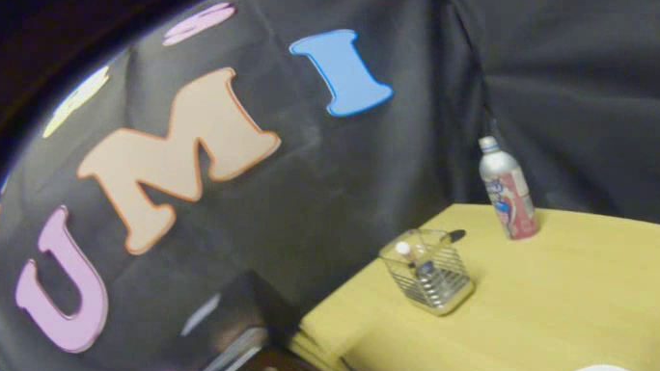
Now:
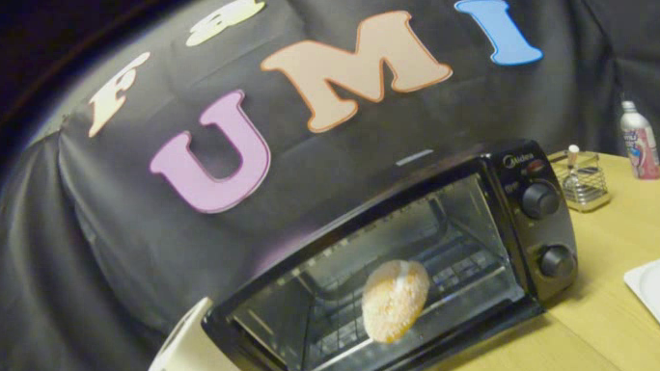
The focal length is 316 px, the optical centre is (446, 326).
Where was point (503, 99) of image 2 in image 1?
[346, 161]
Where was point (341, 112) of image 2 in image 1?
[157, 223]
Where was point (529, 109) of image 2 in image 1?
[380, 167]
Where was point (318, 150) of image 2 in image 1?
[148, 273]
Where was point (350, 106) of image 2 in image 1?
[166, 213]
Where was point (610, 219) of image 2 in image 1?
[476, 322]
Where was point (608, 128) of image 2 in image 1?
[472, 172]
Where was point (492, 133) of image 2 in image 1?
[332, 211]
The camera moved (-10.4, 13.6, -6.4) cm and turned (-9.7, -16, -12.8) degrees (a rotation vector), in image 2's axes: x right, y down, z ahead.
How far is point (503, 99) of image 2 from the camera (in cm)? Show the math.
In image 1: (346, 161)
Lens distortion: too large to triangulate
Estimated depth ≈ 54.1 cm
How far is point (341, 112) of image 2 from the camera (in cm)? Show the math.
In image 1: (157, 223)
Lens distortion: too large to triangulate
Estimated depth ≈ 47.7 cm
